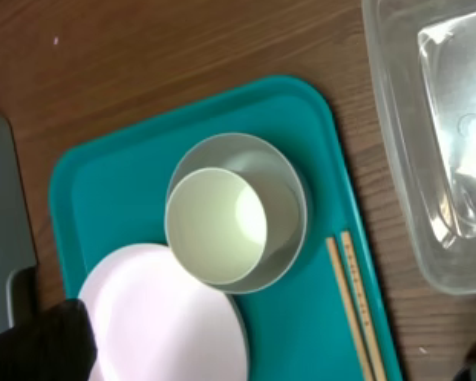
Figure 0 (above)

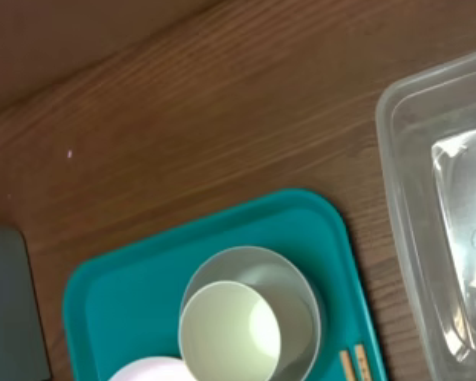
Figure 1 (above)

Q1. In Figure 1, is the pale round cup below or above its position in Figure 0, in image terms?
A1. below

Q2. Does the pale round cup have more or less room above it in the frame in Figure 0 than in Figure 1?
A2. less

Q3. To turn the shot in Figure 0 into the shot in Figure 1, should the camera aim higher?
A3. yes

